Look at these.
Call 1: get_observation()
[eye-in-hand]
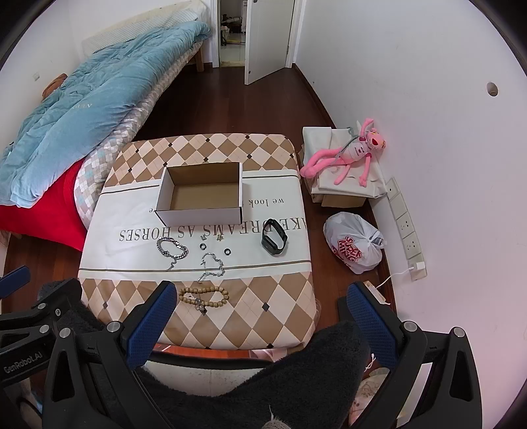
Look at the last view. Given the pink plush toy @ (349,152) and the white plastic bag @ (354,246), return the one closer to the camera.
white plastic bag
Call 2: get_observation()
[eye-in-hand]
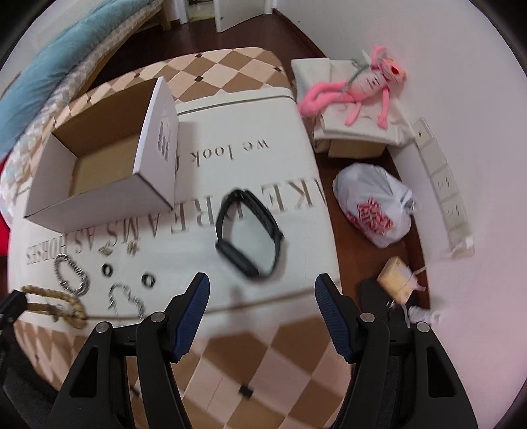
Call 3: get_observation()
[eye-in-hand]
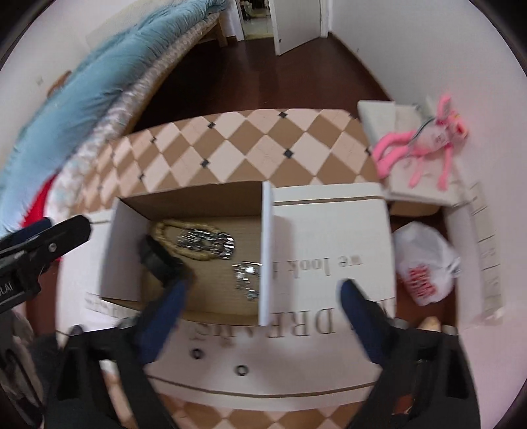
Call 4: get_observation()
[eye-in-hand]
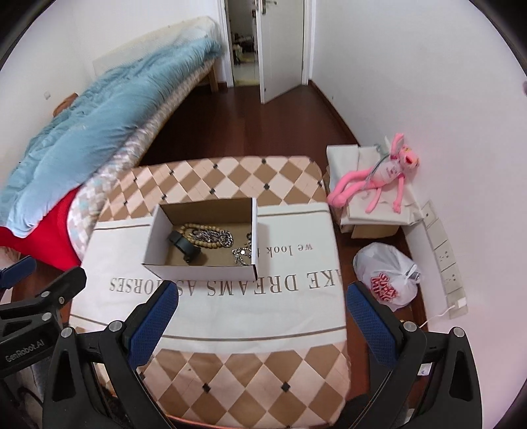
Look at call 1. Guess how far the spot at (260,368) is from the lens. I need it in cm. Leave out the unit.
33.7
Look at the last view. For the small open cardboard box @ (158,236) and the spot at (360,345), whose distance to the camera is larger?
spot at (360,345)
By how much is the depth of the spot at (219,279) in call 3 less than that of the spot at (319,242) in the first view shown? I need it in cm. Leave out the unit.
70.9
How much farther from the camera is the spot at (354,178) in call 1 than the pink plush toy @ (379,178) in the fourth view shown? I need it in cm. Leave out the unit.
14.3
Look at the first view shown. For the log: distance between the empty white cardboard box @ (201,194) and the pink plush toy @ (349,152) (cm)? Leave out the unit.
72.8
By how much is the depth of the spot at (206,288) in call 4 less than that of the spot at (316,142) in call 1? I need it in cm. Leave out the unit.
62.2
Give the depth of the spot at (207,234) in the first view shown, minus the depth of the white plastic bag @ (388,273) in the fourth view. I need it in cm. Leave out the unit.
-16.0
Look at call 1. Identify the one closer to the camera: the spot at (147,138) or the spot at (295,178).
spot at (295,178)
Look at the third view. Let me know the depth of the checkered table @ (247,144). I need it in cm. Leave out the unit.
28.3
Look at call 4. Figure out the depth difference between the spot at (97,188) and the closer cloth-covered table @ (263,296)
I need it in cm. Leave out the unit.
14.5
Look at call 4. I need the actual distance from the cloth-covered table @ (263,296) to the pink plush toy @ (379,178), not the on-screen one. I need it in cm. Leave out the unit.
70.4
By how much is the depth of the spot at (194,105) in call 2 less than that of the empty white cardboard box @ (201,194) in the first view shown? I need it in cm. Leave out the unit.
25.5
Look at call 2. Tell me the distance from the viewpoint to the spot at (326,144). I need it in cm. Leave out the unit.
61.0
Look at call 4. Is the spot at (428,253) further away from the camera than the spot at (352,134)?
no
